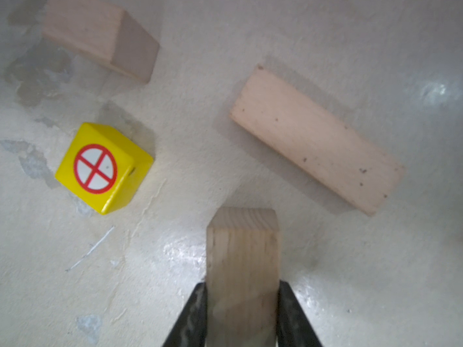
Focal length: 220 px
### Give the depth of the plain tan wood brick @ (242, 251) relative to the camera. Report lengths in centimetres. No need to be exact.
~8 centimetres

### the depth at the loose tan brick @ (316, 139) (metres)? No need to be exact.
~0.09 metres

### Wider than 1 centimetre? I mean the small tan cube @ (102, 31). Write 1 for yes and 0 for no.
1

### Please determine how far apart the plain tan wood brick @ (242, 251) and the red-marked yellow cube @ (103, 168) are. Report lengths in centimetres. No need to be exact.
~7 centimetres

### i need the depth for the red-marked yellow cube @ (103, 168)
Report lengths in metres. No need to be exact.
~0.10 metres

